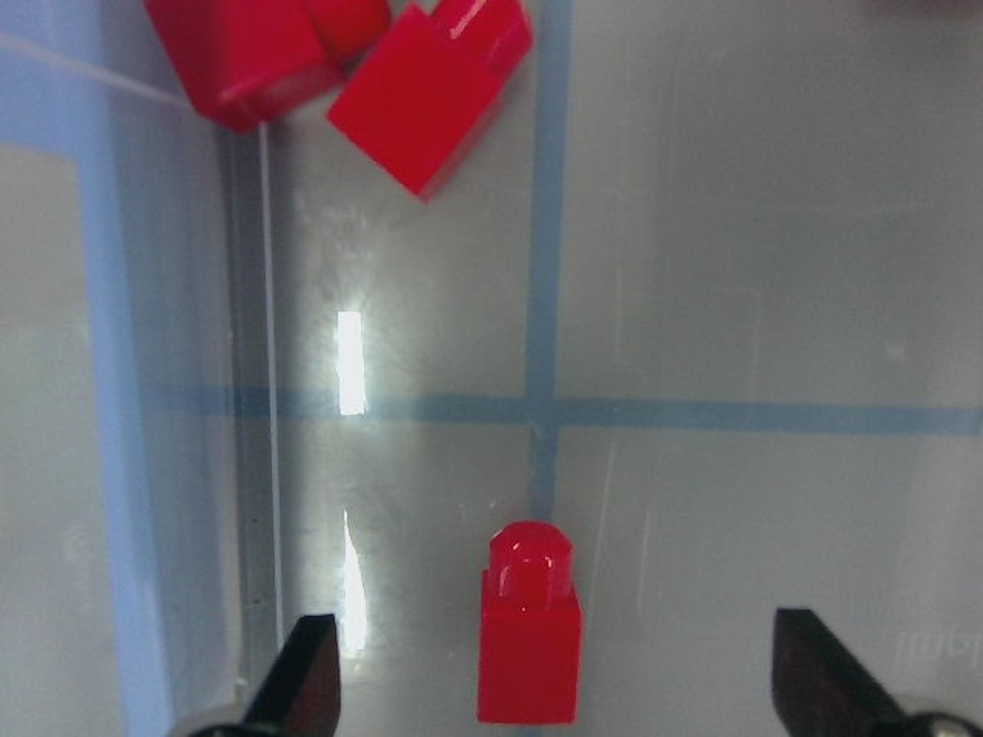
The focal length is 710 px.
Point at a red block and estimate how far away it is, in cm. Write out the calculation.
Pixel: (529, 650)
Edges: (481, 621), (582, 625)
Size in the image = √((582 - 481)² + (625 - 621)²) = 101 px
Actual size ≈ 3.5 cm
Depth = focal length × actual size / size in the image = 710 × 3.5 / 101 = 24.6 cm
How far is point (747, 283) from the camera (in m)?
0.255
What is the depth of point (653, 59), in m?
0.240
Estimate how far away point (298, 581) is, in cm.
27.3
